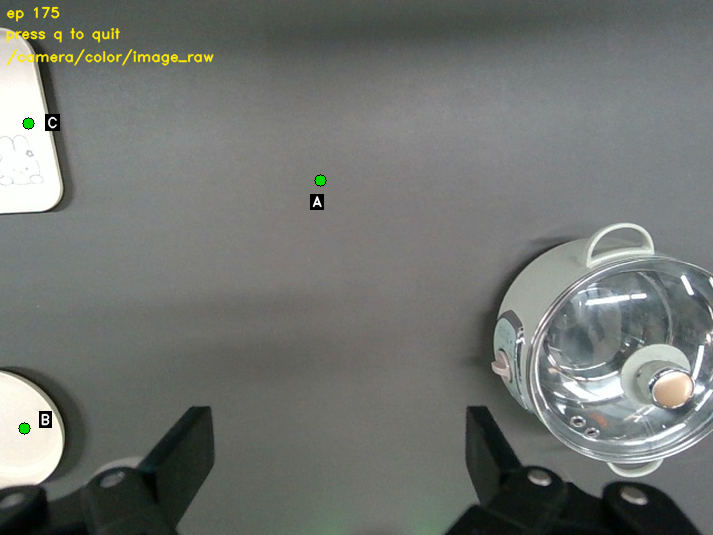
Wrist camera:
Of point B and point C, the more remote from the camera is point B.
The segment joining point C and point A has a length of 15 inches.
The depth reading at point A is 22 inches.
